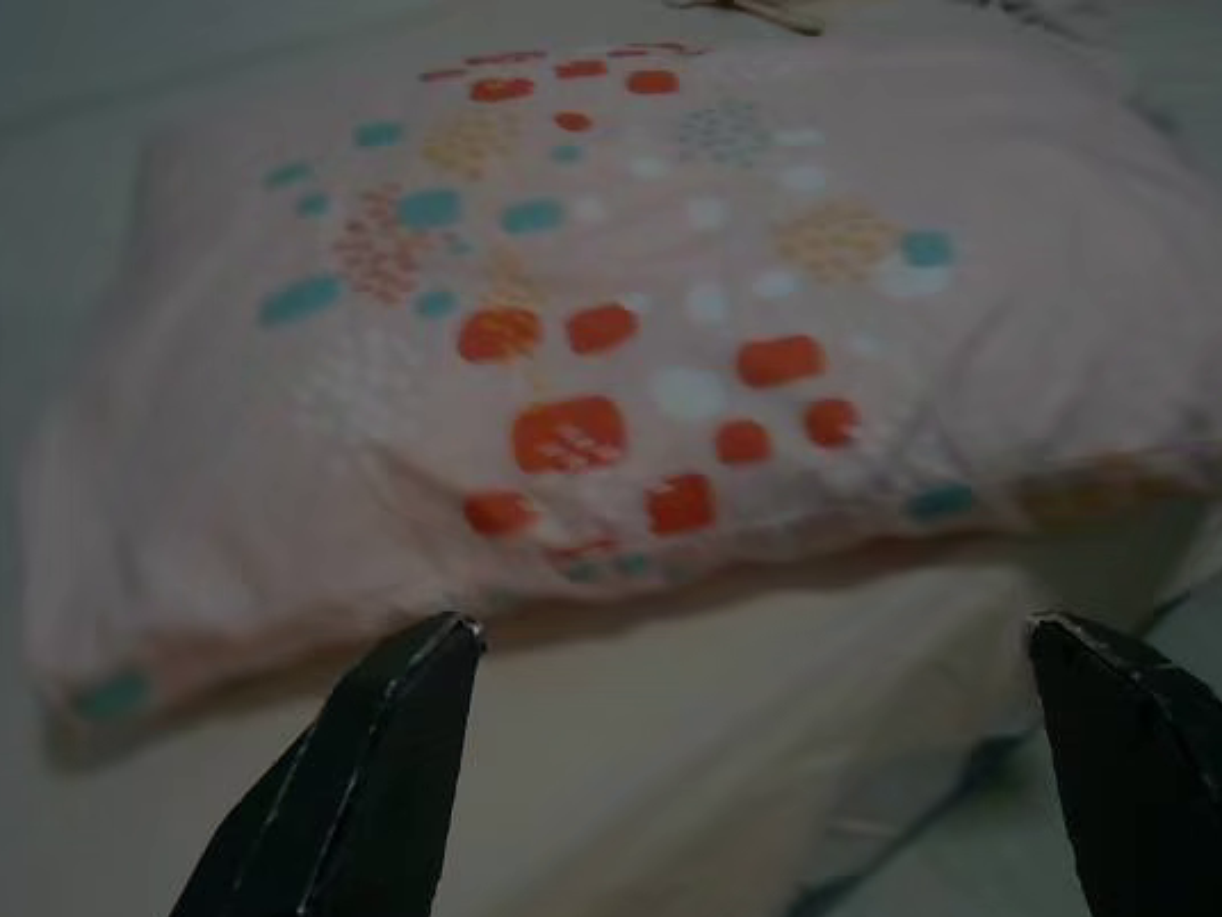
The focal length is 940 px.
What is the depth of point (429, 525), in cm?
38.7
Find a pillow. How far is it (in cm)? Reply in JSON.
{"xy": [479, 331], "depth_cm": 40.7}
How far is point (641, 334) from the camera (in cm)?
40.5
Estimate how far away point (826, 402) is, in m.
0.400
